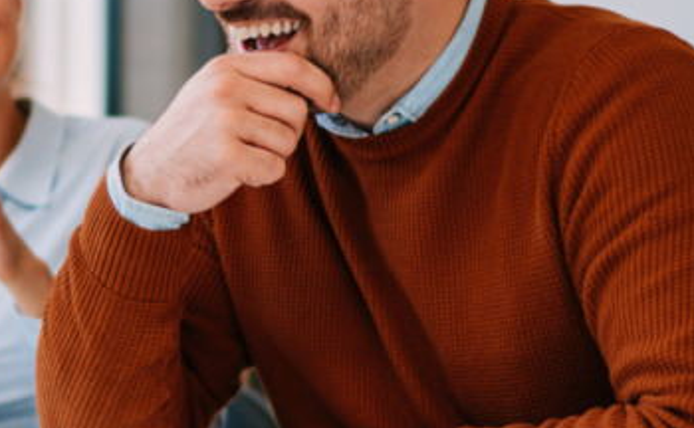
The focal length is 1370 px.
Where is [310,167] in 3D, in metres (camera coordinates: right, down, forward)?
(-0.04, -0.05, 1.51)

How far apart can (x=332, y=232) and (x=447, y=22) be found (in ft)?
0.84

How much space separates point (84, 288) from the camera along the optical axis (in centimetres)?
139

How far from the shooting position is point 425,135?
4.64ft

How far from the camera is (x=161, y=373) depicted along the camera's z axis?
143cm

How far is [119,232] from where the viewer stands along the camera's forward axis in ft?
4.51

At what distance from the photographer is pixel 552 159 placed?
1.32 metres

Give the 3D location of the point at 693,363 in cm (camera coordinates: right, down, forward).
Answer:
(28, 12, 115)

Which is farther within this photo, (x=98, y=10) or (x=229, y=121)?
(x=98, y=10)

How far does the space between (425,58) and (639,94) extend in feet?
0.85

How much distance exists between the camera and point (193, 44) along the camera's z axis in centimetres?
395

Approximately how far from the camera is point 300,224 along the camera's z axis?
4.88ft

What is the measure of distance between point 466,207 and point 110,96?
2.62 meters

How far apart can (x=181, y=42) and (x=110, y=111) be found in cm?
30

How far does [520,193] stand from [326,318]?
0.26 m

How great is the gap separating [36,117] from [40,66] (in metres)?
1.77

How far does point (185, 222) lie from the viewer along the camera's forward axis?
1377 millimetres

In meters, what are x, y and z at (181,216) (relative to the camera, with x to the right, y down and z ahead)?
(-0.16, 0.00, 1.36)

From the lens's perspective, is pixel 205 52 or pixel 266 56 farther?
pixel 205 52

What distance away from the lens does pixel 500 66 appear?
4.64ft

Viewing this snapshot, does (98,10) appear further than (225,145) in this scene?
Yes
